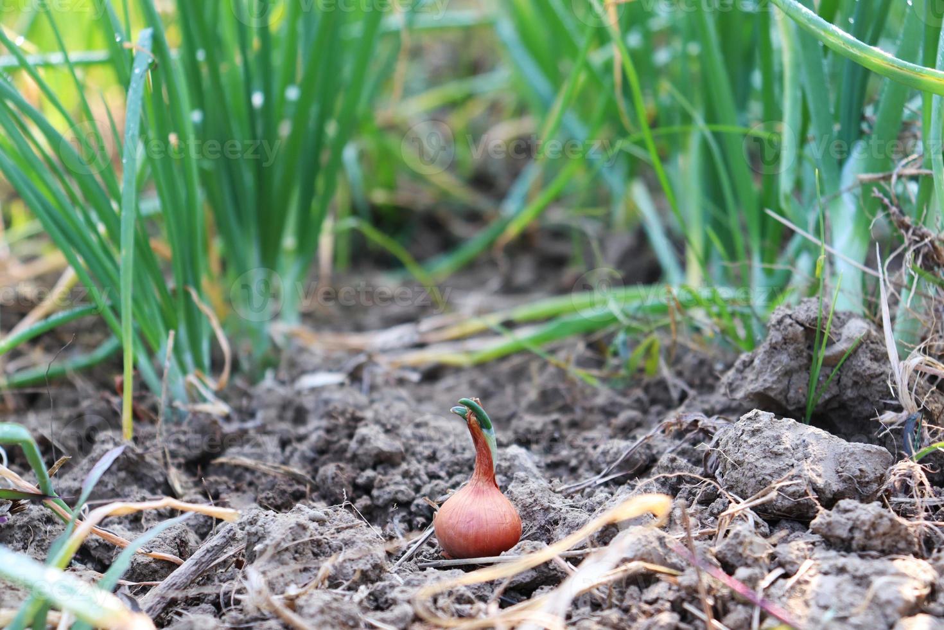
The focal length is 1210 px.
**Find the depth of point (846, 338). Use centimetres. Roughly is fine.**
Roughly 47 cm.

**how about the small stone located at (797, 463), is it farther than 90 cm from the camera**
No.

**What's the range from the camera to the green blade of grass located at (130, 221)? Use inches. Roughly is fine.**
Roughly 19 in.

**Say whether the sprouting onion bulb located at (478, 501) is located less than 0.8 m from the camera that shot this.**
Yes.

